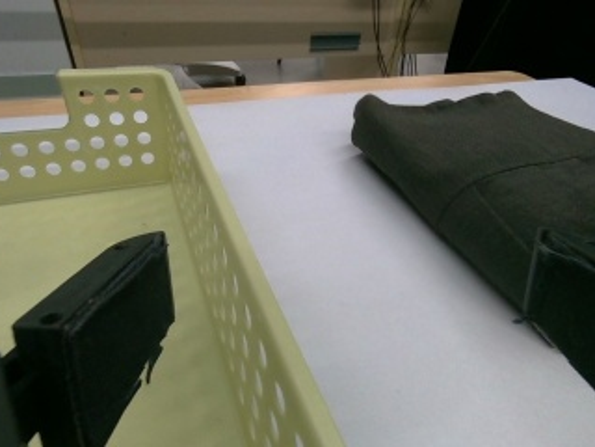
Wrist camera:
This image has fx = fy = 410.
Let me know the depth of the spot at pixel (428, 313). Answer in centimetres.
about 22.9 cm

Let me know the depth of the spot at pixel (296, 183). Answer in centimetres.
about 32.6 cm

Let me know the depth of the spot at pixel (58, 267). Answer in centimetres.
about 23.5 cm

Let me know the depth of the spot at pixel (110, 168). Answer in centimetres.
about 28.8 cm

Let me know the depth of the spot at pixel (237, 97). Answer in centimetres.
about 49.0 cm

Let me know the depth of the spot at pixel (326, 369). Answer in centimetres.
about 19.7 cm

